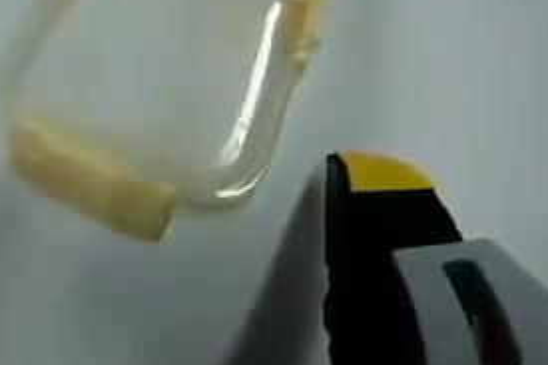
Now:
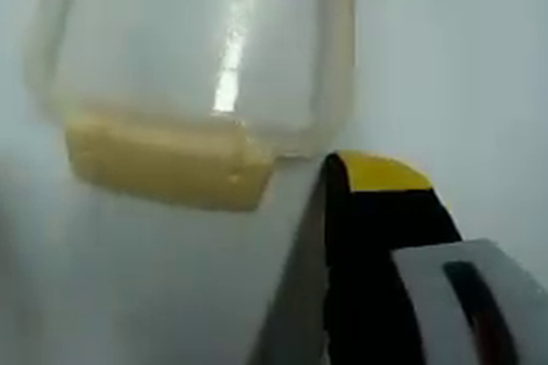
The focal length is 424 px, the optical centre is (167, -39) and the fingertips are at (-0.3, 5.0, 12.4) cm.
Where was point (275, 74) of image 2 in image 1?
[214, 129]
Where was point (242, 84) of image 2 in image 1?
[182, 131]
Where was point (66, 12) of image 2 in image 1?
[41, 40]
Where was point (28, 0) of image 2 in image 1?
[11, 24]
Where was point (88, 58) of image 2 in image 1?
[52, 83]
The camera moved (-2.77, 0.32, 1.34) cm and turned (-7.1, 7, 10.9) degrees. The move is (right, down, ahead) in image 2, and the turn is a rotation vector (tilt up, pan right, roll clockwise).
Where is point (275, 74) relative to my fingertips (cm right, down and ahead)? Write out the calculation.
Match in image 1: (214, 129)
Lens distortion: small
With the camera's turn undone = (214, 129) rotated by (7.1, -7, -10.9) degrees = (186, 63)
Shift in x = 186 - 275 = -89 px
Pixels from centre = 186 - 167 = 19 px
Depth = (focal length · move right - pixels from centre · move ahead) / shift = (424 · (-2.77) - 19 · 1.34) / (-89) = (-1174.48 - 25.46) / (-89) = -1199.94 / (-89) = 13.5 cm
Right of the camera ≈ 3.6 cm
Down from the camera ≈ 3.8 cm
From the fingertips = (right, down, depth) - fingertips = (3.6, 3.8, 13.5) - (-0.3, 5.0, 12.4) = (3.9, -1.2, 1.1) cm
Would the fingertips close on that exact spot? maybe
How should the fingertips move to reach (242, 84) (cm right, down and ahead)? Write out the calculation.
Match in image 1: (182, 131)
Lens distortion: small
With the camera's turn undone = (182, 131) rotated by (7.1, -7, -10.9) degrees = (157, 72)
Shift in x = 157 - 242 = -85 px
Pixels from centre = 157 - 167 = -10 px
Depth = (focal length · move right - pixels from centre · move ahead) / shift = (424 · (-2.77) - (-10) · 1.34) / (-85) = (-1174.48 - (-13.4)) / (-85) = -1161.08 / (-85) = 13.7 cm
Right of the camera ≈ 2.5 cm
Down from the camera ≈ 4.1 cm
From the fingertips = (right, down, depth) - fingertips = (2.5, 4.1, 13.7) - (-0.3, 5.0, 12.4) = (2.8, -0.9, 1.3) cm
Would the fingertips close on that exact spot? maybe
